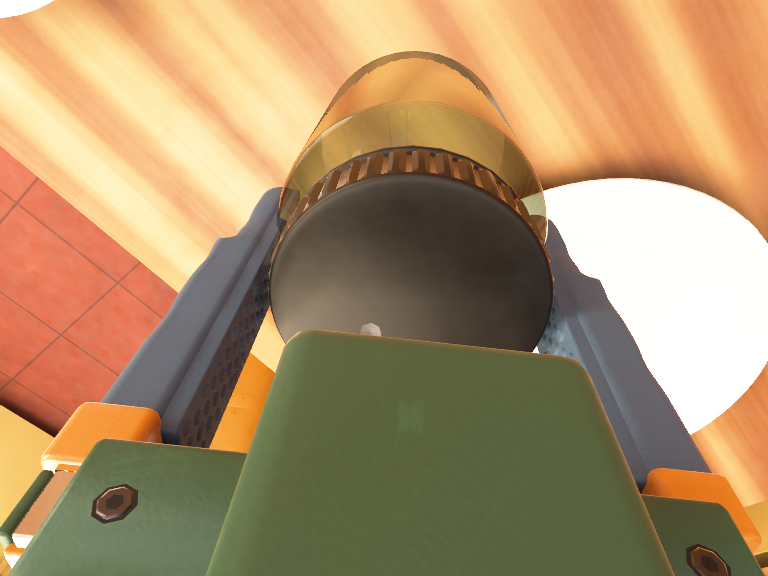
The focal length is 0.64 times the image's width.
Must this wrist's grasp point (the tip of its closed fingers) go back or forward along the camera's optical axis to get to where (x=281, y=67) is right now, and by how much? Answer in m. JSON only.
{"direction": "forward", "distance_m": 0.116}

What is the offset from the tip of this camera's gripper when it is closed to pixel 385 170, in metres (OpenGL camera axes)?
(-0.007, 0.002, 0.066)

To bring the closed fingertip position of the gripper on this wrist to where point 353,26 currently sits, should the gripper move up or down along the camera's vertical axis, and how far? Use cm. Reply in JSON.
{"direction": "up", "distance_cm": 11.9}

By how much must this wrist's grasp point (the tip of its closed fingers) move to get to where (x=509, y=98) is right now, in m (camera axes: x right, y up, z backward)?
(0.064, 0.087, -0.118)

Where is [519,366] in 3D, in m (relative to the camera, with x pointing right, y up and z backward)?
(0.013, -0.008, -0.049)

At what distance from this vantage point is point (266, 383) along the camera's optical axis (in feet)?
2.640

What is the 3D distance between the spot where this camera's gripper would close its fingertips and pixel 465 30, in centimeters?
15.8

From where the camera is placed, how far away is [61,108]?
30.2cm

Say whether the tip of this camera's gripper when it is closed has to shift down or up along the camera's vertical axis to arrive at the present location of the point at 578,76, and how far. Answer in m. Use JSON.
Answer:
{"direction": "up", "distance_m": 0.096}

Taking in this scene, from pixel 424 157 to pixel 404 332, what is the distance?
40mm

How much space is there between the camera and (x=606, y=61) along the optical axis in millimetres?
272

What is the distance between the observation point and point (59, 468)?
0.069 metres

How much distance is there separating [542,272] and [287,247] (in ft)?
0.179

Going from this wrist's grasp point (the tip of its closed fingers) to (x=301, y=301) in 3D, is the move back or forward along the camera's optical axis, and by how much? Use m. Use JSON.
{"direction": "back", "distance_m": 0.053}

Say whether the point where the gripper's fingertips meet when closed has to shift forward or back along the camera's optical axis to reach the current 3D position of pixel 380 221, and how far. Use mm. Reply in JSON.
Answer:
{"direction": "back", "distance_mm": 65}

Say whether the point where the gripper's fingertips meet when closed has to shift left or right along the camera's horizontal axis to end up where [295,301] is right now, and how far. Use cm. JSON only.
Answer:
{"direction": "left", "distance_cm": 2.8}

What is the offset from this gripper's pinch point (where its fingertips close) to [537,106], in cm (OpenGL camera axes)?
(8.0, 8.3, -11.9)

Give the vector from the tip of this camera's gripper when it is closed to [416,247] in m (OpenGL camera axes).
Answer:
(-0.001, -0.013, 0.062)

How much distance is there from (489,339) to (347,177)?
4.9 centimetres

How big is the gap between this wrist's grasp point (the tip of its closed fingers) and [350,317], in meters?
0.060
